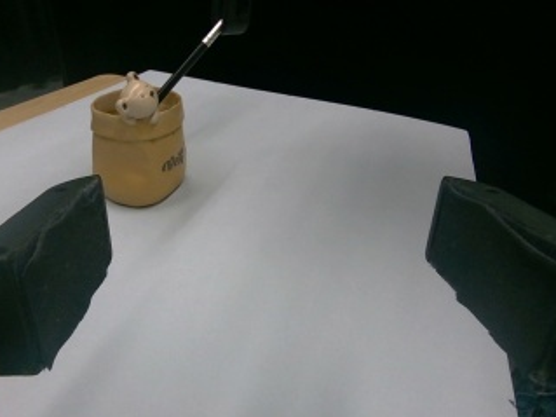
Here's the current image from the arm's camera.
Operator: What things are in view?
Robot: A tan pot with a small animal figure on its rim, a thin black stick with a silvery tip, a white table surface, and two dark gripper fingers.
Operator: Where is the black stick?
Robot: The black stick is leaning in the tan pot, which stands on the white surface.
Operator: Depth reading at the spot at (157, 253)? I need it in millimetres.
Robot: 269mm
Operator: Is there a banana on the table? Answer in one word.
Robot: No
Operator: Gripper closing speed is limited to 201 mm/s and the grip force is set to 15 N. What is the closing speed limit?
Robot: 201 mm/s
